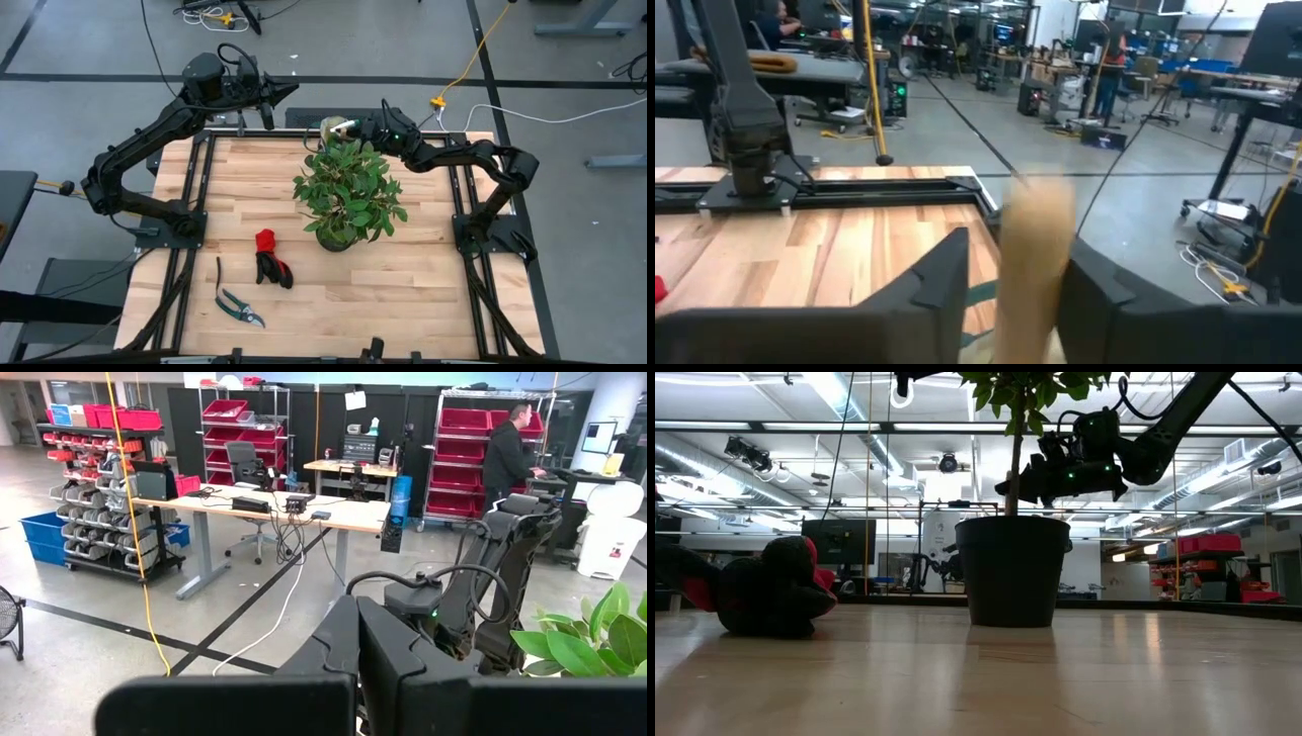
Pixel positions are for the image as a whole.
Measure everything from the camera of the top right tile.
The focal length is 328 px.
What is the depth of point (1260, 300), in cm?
171.3
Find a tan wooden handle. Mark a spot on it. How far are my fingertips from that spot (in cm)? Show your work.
Where the fingertips would meet: at (1007, 239), depth ≈ 10.9 cm
Tan wooden handle: at (1034, 257), depth ≈ 8.1 cm
Forward = object depth - fingertip depth = 8.1 - 10.9 = -2.8 cm
Right of the fingertips ≈ 0.4 cm
Down from the fingertips ≈ 0.0 cm
Total distance = sqrt(forward^2 + right^2 + down^2) = sqrt((-2.8)^2 + 0.4^2 + 0.0^2) = 2.8 cm
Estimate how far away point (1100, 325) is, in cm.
6.7
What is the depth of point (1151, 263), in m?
1.971
